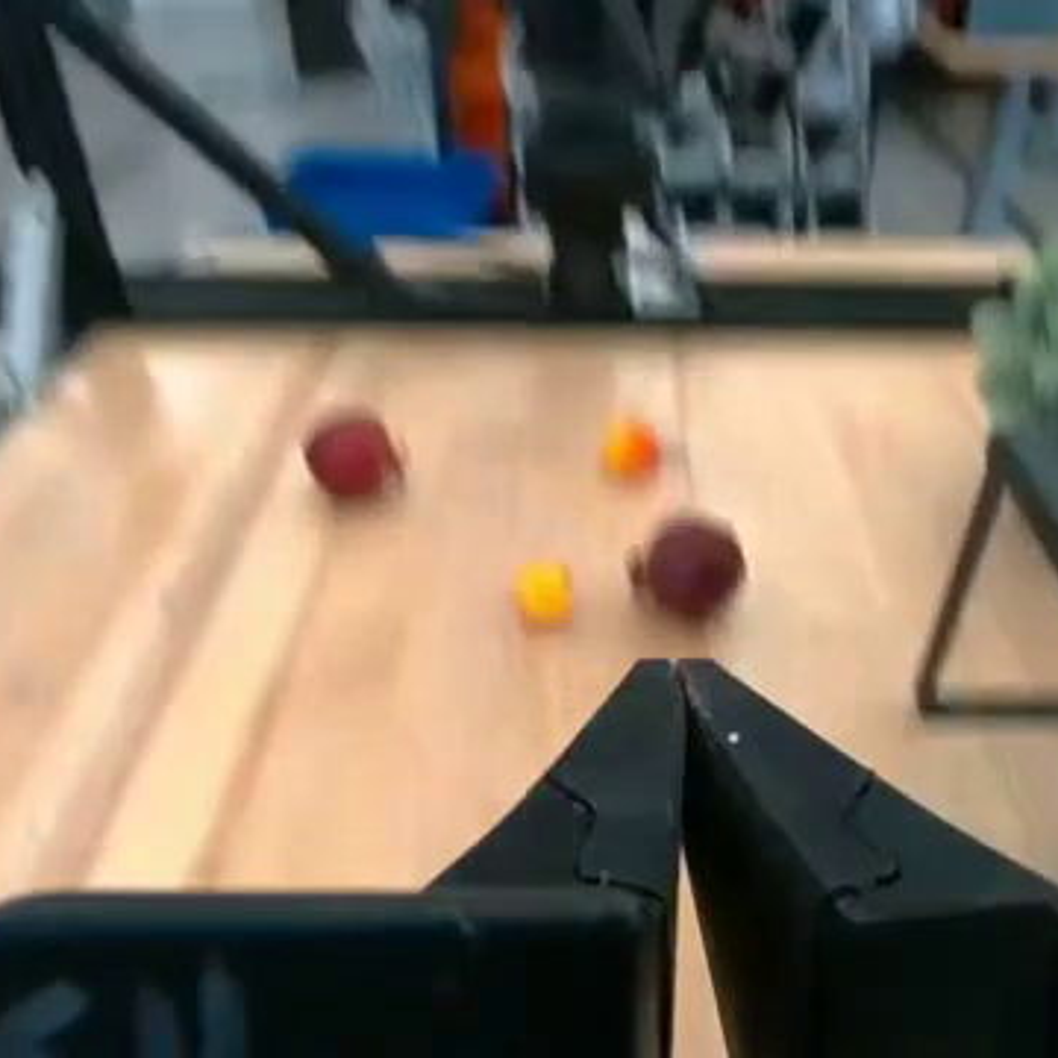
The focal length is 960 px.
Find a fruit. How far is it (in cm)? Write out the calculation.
Location: (686, 571)
Endpoints: (658, 604), (727, 528)
Apparent size = sqrt((727 - 658)**2 + (604 - 528)**2) = 103 px
Actual size ~ 4.7 cm
Distance = focal length * actual size / apparent size = 960 * 4.7 / 103 = 43.8 cm
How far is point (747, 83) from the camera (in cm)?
42.8
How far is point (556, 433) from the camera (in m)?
0.589
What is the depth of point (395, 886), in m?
0.342
